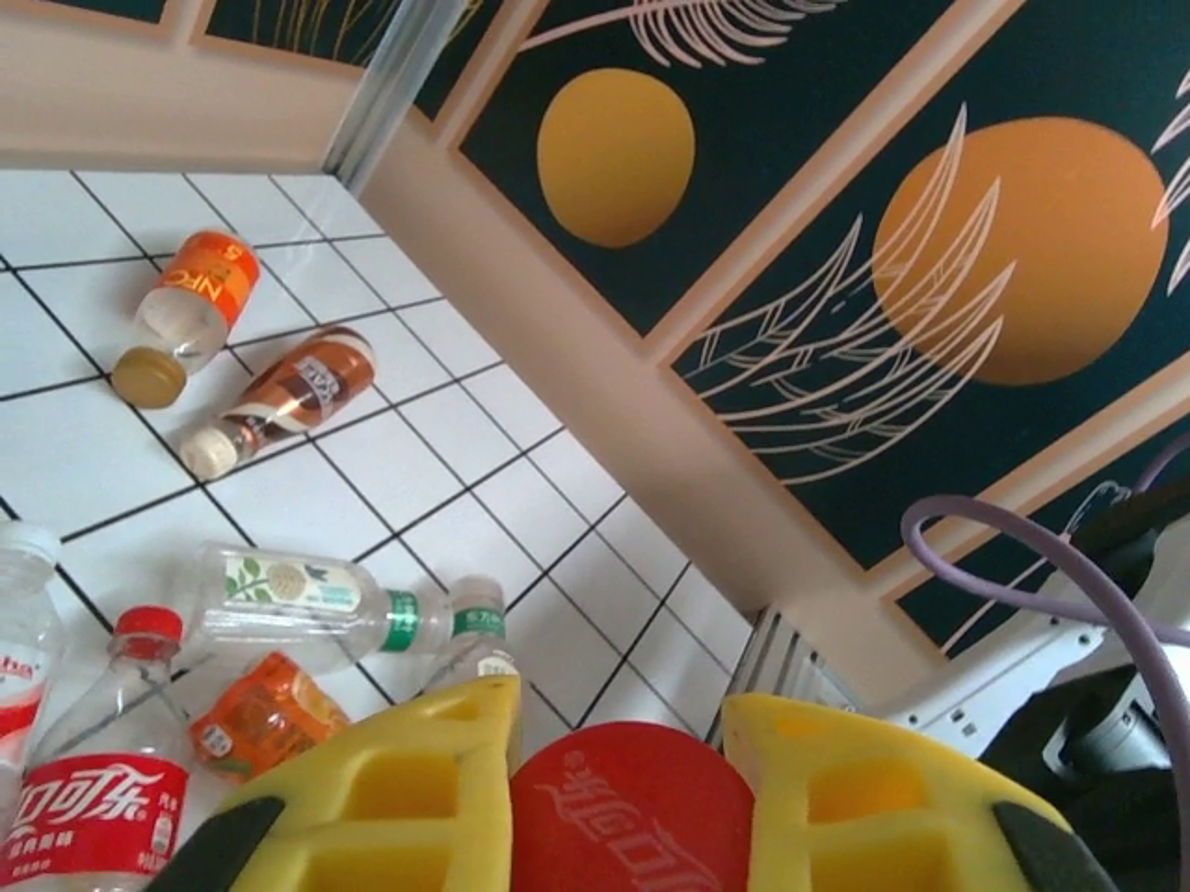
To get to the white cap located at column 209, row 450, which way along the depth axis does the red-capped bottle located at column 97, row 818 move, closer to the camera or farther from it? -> farther
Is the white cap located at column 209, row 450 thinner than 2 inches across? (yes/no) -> yes
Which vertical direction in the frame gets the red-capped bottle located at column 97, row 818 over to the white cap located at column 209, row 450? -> up
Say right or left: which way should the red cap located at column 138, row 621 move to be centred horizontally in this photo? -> right
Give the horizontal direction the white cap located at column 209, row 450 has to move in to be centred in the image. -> right
